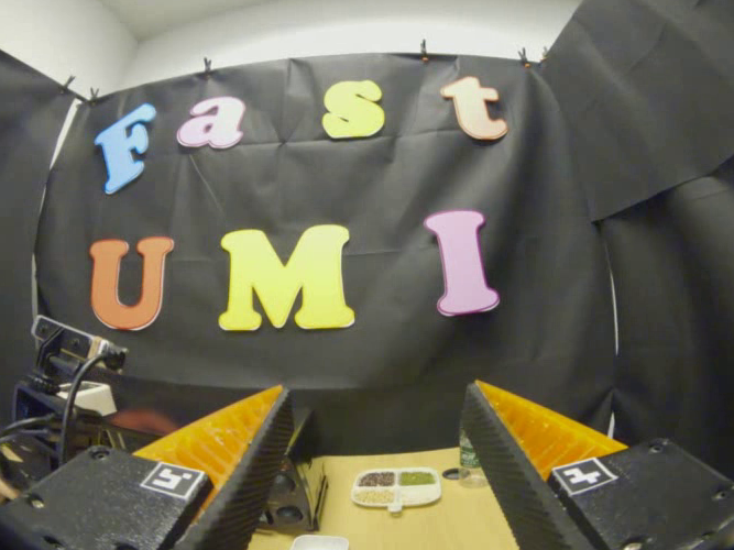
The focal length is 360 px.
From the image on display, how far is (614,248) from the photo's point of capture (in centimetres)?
81.6

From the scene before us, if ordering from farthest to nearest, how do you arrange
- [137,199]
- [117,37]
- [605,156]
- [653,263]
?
1. [117,37]
2. [137,199]
3. [605,156]
4. [653,263]

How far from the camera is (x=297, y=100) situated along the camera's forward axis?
3.214ft

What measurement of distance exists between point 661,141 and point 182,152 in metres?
1.336

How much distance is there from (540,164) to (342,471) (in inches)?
41.64

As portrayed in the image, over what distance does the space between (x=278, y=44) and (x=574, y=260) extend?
5.375 ft

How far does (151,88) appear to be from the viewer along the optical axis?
96.3cm

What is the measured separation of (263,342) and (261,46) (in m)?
1.535

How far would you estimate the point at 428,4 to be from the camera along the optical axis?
1359mm

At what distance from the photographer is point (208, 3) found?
1370mm

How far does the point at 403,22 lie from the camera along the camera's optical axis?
1320mm

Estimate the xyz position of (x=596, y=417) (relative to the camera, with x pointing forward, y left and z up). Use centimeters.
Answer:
(79.2, -65.5, -48.1)

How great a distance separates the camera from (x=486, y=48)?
106.6 cm

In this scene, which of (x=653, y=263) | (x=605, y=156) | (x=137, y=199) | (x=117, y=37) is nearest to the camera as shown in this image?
(x=653, y=263)

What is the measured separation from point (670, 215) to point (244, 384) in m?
1.125

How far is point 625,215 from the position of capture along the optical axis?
75.0cm

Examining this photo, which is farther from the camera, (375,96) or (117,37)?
(117,37)

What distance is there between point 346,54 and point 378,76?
17.2cm

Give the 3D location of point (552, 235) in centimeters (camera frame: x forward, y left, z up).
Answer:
(89.4, -52.0, 11.6)

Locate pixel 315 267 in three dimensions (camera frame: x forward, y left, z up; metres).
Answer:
(0.891, 0.130, 0.019)

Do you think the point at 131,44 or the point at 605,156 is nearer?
the point at 605,156

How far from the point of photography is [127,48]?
4.479ft

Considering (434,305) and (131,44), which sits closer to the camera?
(434,305)
